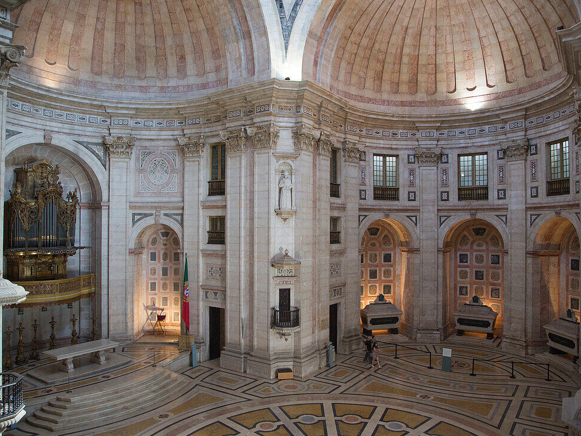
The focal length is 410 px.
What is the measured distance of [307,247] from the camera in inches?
767

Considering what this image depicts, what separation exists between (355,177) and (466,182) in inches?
278

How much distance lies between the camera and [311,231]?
19692mm

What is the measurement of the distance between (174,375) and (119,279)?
666cm

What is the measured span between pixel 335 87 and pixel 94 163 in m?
13.5

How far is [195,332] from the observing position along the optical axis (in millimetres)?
21454

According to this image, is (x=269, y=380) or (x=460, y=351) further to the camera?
(x=460, y=351)

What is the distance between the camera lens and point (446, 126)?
24.4m

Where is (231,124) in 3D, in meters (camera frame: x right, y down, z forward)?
(-2.92, -4.61, 20.19)

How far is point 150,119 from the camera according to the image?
73.7 feet

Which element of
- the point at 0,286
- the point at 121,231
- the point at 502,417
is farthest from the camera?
the point at 121,231

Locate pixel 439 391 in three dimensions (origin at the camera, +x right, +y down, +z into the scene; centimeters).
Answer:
(619, 720, 1694)

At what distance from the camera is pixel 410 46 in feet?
79.1

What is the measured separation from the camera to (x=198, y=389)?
17457mm

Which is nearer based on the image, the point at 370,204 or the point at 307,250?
the point at 307,250

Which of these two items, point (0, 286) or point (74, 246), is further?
point (74, 246)

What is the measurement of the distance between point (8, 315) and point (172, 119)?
1256 cm

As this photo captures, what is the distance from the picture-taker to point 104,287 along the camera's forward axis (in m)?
21.8

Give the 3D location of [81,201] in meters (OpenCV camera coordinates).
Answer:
(-11.23, -0.89, 22.17)

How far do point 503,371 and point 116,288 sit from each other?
1982cm

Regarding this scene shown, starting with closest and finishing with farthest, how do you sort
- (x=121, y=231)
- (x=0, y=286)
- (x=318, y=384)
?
1. (x=0, y=286)
2. (x=318, y=384)
3. (x=121, y=231)

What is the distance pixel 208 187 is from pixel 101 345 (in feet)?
29.7

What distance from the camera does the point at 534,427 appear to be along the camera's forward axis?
45.6ft
